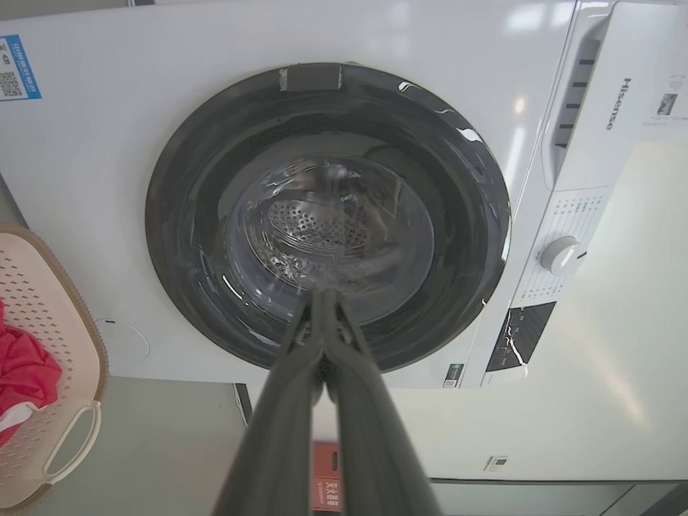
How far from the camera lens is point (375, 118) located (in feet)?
1.271

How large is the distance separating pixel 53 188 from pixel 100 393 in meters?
0.304

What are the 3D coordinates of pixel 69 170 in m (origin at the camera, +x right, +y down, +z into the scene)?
(-0.373, -0.118, 0.446)

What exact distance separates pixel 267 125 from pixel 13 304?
41.8 cm

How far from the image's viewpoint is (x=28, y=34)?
0.355 m

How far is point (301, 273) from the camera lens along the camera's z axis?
0.576m

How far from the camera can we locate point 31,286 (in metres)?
0.423

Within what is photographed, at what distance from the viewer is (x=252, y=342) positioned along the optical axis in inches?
23.38

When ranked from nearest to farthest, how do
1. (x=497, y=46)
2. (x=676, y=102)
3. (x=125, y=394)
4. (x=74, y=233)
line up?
(x=497, y=46) → (x=676, y=102) → (x=74, y=233) → (x=125, y=394)

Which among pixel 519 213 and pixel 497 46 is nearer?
pixel 497 46

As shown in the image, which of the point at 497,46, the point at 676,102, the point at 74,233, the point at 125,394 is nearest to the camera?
the point at 497,46

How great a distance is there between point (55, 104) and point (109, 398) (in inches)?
23.26

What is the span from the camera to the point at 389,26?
34.7 centimetres

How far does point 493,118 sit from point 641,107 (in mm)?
191

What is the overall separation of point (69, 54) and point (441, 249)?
52.2 cm

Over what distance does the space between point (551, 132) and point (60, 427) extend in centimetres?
72.8

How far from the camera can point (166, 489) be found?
0.928m

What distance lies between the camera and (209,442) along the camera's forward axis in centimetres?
118.7

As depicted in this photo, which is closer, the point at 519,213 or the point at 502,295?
the point at 519,213

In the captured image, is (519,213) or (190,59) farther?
(519,213)

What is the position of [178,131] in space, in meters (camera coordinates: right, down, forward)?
(-0.194, -0.148, 0.393)

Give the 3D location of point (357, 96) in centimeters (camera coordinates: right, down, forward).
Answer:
(1.3, -17.3, 37.1)

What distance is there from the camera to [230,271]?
1.747ft
